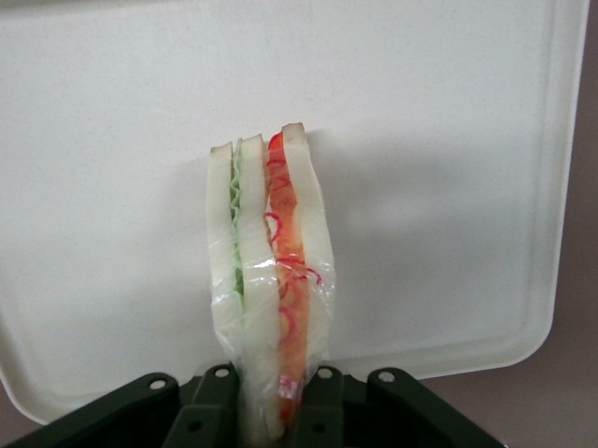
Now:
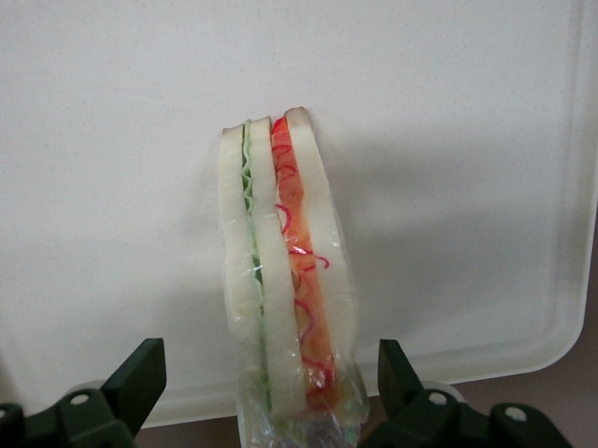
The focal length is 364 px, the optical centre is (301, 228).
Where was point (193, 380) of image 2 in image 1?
[196, 372]
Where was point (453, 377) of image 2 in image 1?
[435, 371]
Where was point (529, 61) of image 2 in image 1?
[505, 87]
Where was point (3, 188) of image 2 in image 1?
[25, 190]
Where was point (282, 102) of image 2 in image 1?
[286, 117]
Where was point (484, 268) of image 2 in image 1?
[465, 271]
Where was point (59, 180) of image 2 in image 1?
[77, 184]
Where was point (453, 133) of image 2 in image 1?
[438, 150]
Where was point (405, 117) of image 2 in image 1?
[396, 134]
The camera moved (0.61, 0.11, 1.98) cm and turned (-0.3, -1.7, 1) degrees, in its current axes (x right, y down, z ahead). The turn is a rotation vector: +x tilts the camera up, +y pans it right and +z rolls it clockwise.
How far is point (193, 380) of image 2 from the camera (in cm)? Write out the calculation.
In image 1: (196, 372)
Lens distortion: small
Without the rotation = (196, 372) rotated by (0.3, 1.7, -1) degrees = (210, 370)
Shift in x = 210 - 193 = 17 px
Pixels from centre = 210 - 301 = -91 px
Depth = (focal length * move right - pixels from centre * move ahead) / shift = (364 * 0.61 - (-91) * 1.98) / 17 = (222.04 - (-180.18)) / 17 = 402.22 / 17 = 23.7 cm
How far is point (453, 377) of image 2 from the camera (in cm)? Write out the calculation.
In image 1: (435, 371)
Lens distortion: small
Without the rotation = (435, 371) rotated by (0.3, 1.7, -1) degrees = (450, 368)
Shift in y = 368 - 377 = -9 px, too small to triangulate
Depth by eye ≈ 24.9 cm
